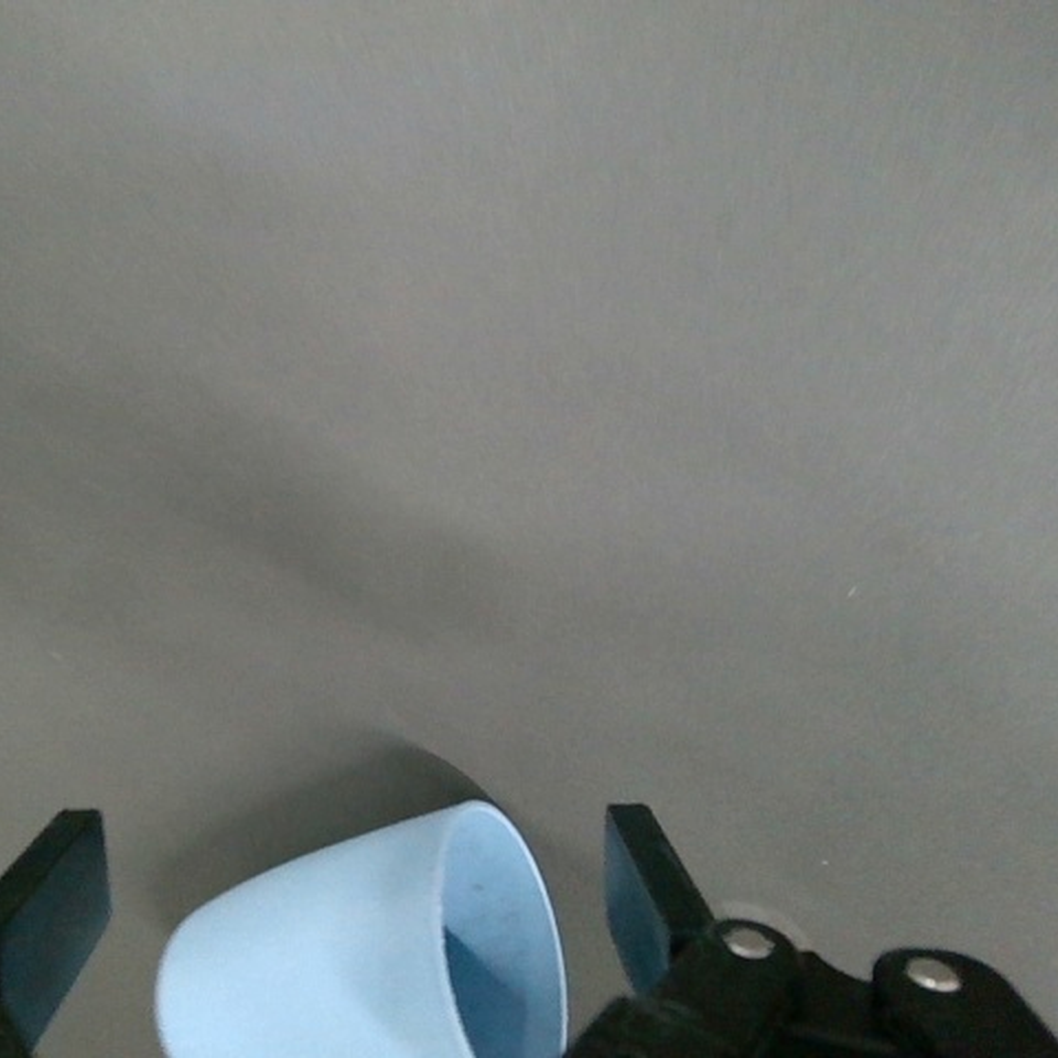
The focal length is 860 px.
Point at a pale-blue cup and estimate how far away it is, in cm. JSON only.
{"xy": [362, 946], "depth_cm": 19.0}
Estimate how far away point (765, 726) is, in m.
0.234
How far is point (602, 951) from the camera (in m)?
0.268
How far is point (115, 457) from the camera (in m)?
0.252
